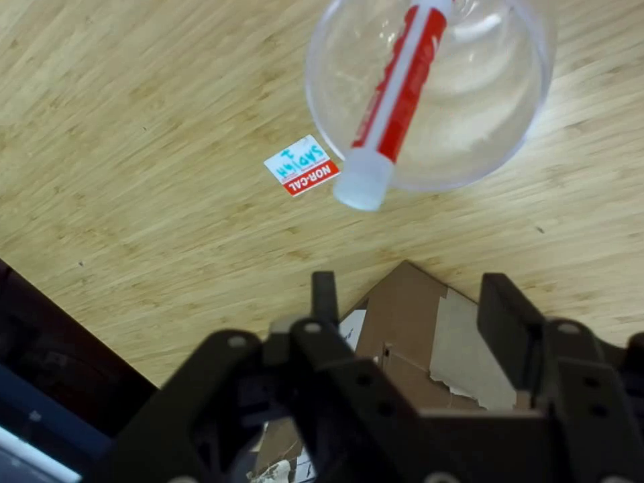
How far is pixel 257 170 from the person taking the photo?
0.391 m

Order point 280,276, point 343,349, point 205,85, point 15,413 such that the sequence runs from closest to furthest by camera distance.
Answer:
point 343,349 < point 205,85 < point 280,276 < point 15,413

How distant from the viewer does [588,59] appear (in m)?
0.270

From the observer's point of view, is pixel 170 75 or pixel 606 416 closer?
pixel 606 416

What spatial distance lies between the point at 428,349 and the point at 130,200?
0.300m

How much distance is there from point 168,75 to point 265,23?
9.0 cm

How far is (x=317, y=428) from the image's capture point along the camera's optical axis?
0.107 meters

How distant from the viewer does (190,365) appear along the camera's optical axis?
109mm

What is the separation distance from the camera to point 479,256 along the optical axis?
15.33 inches

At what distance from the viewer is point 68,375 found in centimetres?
117.1

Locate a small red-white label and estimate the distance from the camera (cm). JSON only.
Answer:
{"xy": [301, 166], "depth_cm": 37.6}

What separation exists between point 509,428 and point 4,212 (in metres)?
0.595

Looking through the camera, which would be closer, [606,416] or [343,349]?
[606,416]

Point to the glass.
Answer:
(486, 127)

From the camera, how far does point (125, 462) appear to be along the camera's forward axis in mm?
81

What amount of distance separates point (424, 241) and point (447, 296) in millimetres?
54

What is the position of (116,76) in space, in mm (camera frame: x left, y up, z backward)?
(153, 123, -367)

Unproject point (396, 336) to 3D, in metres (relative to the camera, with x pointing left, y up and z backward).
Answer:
(-0.054, -0.069, -0.356)

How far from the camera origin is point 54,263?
58.3 centimetres
